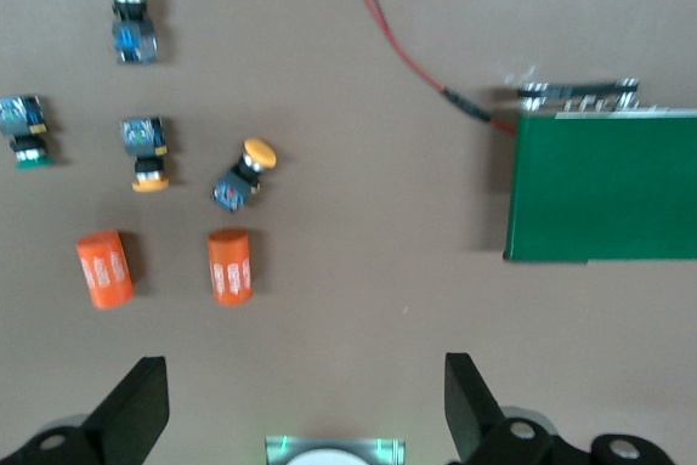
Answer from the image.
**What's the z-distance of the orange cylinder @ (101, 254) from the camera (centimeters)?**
53.3 cm.

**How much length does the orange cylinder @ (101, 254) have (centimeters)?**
8.8 cm.

